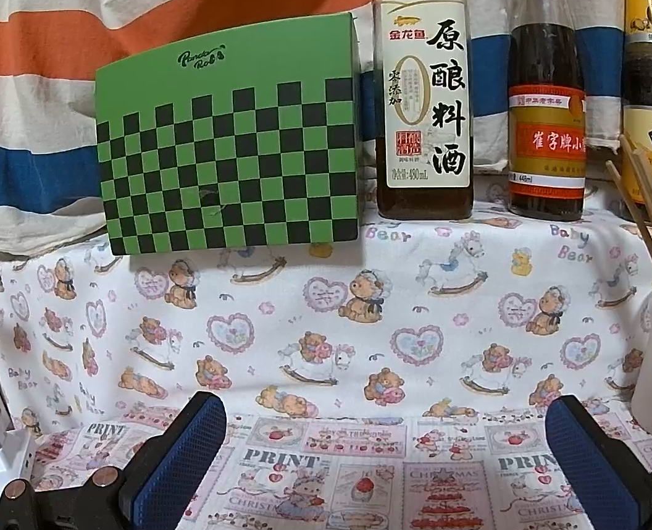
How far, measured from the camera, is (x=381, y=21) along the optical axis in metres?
0.22

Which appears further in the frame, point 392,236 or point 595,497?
point 392,236

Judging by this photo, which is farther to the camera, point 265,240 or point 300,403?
point 300,403

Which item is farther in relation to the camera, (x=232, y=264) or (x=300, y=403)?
(x=300, y=403)

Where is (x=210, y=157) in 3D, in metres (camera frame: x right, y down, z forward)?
(-0.068, -0.061, 0.206)

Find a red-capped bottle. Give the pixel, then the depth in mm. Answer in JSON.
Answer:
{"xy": [545, 84], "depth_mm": 214}

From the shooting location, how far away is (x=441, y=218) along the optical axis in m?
0.25

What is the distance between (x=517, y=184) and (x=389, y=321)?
141mm

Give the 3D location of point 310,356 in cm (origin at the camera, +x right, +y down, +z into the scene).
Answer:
(-1.2, 6.4, 26.2)

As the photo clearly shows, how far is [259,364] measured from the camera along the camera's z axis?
0.876 feet

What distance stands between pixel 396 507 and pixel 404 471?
1.25 inches

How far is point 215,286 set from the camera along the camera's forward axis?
253mm

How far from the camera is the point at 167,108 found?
7.84 inches

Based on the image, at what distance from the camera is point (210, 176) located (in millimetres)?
210

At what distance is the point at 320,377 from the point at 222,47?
0.742 feet

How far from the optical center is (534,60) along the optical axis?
21.5 centimetres

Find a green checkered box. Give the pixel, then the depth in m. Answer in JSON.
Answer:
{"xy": [229, 139], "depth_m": 0.202}

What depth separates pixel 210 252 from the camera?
24.7 centimetres

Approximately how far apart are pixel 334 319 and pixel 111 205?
172 millimetres

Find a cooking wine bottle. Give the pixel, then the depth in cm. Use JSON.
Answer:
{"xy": [425, 78], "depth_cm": 22.4}
